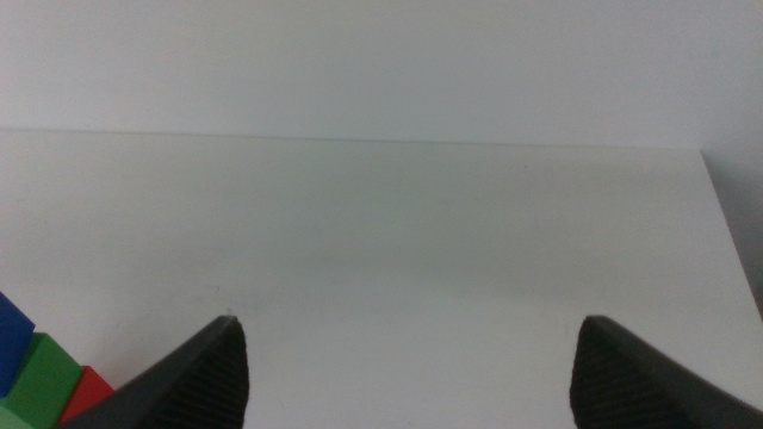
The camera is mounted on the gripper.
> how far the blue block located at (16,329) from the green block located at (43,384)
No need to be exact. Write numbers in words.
forty millimetres
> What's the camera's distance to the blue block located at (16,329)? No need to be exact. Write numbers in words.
three hundred thirty-three millimetres
